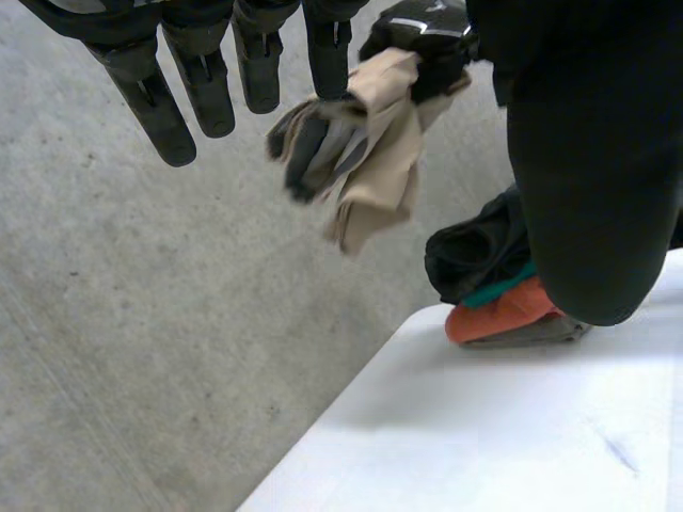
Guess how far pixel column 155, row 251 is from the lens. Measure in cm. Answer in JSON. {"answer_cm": 66}
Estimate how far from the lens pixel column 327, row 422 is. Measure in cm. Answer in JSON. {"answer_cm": 74}
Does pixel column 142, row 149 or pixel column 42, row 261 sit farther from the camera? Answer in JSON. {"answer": "pixel column 142, row 149"}
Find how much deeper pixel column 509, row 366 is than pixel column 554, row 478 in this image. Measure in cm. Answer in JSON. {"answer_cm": 20}
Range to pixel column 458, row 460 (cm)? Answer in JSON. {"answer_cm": 48}
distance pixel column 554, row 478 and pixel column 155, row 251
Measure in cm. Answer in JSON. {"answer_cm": 61}
